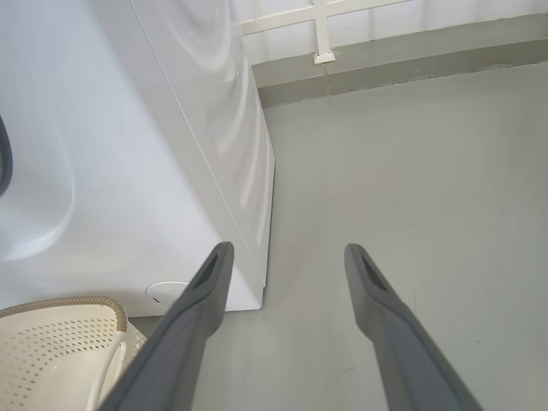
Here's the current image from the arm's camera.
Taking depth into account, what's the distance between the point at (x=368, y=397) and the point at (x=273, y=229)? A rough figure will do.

271 mm

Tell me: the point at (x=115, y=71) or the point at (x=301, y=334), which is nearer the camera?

The point at (x=115, y=71)

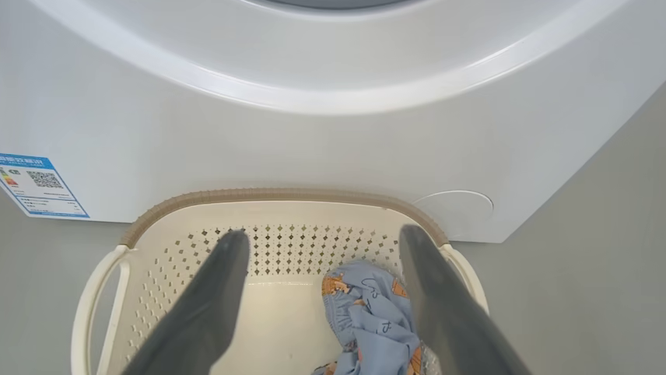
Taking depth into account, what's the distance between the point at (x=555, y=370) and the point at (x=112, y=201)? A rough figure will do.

479 mm

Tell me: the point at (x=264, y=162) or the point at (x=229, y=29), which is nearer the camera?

The point at (x=229, y=29)

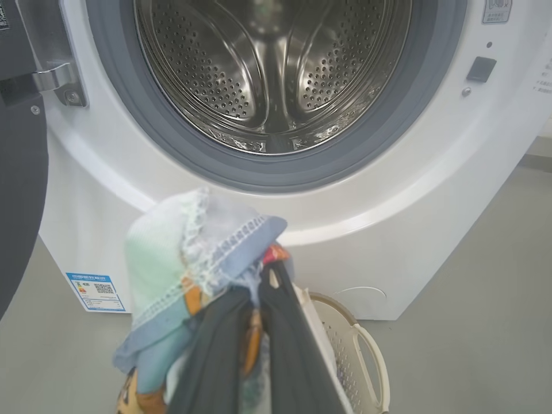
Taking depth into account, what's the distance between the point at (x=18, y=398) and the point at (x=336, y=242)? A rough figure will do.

482 mm

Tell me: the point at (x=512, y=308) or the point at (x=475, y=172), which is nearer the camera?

The point at (x=475, y=172)

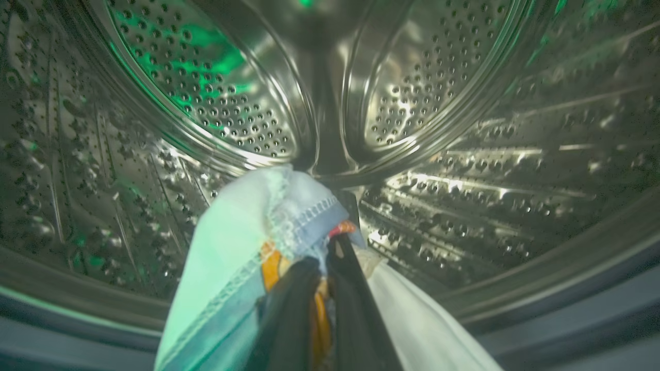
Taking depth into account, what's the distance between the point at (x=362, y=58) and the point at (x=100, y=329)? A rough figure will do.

320 mm

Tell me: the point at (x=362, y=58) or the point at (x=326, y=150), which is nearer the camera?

The point at (x=362, y=58)

